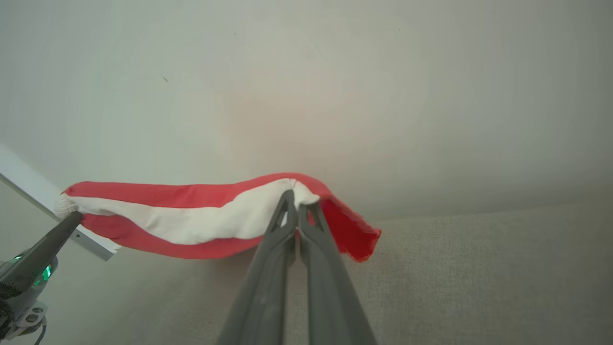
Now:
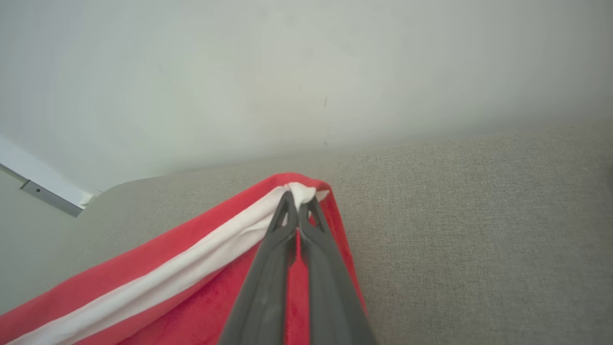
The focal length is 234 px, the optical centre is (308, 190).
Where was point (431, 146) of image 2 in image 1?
[437, 236]
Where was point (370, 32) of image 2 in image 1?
[376, 115]
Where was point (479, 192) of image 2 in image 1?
[483, 306]
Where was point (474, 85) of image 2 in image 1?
[489, 166]
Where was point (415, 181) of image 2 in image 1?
[415, 279]
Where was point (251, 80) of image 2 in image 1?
[267, 150]
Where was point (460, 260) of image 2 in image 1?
out of view
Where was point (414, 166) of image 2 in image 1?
[416, 258]
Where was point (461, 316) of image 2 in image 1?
out of view
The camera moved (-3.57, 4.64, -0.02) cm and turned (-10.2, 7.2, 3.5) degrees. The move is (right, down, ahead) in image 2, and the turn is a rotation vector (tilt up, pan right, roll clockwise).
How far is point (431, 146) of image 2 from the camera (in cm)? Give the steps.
Same point in image 1: (437, 236)
Lens distortion: small
With the camera's turn undone = (437, 236) rotated by (10.2, -7.2, -3.5) degrees = (400, 186)
Shift in y = 186 - 146 = 40 px
Pixels from centre = 186 - 190 = -4 px
Depth = (focal length * move down - pixels from centre * move ahead) / shift = (234 * 4.64 - (-4) * (-0.02)) / 40 = (1085.76 - 0.08) / 40 = 1085.68 / 40 = 27.1 cm
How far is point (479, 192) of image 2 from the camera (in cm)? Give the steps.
Same point in image 1: (483, 306)
Lens distortion: small
With the camera's turn undone = (483, 306) rotated by (10.2, -7.2, -3.5) degrees = (437, 243)
Shift in y = 243 - 192 = 51 px
Pixels from centre = 243 - 190 = 53 px
Depth = (focal length * move down - pixels from centre * move ahead) / shift = (234 * 4.64 - 53 * (-0.02)) / 51 = (1085.76 - (-1.06)) / 51 = 1086.82 / 51 = 21.3 cm
